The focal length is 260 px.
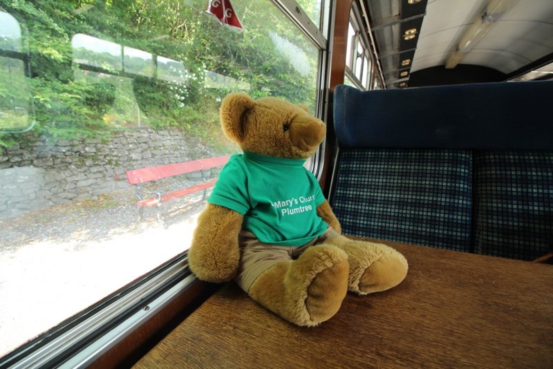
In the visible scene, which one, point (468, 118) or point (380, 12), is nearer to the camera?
point (468, 118)

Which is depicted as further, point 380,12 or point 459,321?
point 380,12

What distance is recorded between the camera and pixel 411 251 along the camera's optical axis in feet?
3.27

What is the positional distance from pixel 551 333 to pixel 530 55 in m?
9.16

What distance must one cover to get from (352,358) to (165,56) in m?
0.92

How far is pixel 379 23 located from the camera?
4.14m

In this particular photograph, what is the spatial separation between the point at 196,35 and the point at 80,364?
0.95 meters

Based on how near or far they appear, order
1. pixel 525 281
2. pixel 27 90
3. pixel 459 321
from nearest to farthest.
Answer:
pixel 27 90, pixel 459 321, pixel 525 281

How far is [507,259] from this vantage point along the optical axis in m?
0.91

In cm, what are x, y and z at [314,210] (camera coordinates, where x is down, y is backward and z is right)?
(9, -89, 13)

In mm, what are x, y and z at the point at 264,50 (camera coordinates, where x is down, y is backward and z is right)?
(-688, -1306, -62)

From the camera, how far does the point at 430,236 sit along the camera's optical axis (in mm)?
1306

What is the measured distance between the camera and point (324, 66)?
75.3 inches

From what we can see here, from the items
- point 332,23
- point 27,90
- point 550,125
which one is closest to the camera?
point 27,90

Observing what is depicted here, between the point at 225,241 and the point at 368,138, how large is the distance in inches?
44.2

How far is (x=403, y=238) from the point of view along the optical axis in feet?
4.44

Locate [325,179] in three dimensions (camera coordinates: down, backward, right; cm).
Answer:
(-4, -188, 36)

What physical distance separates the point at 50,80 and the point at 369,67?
18.6ft

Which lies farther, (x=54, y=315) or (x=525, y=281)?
(x=525, y=281)

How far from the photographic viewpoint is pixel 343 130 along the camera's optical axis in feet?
4.90

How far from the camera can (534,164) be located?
119cm

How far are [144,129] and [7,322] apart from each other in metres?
0.51

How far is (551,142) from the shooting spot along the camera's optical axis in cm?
117
